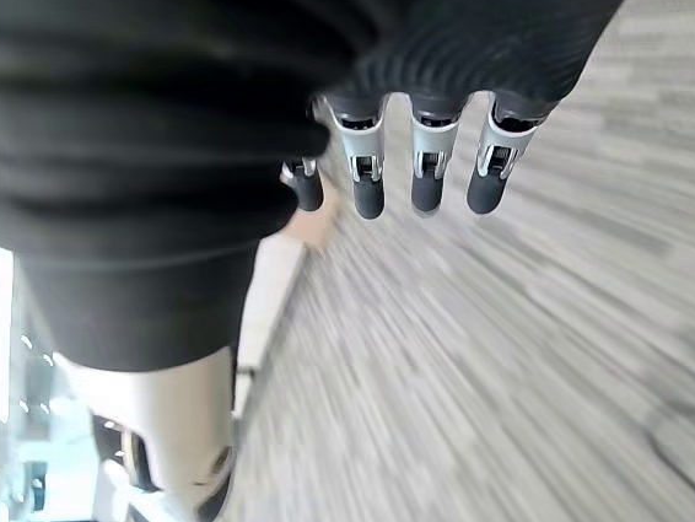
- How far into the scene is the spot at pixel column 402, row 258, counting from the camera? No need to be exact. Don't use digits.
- fifty-two inches
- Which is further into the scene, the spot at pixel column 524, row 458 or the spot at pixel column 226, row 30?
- the spot at pixel column 524, row 458
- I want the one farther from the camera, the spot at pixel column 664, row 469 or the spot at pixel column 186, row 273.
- the spot at pixel column 664, row 469
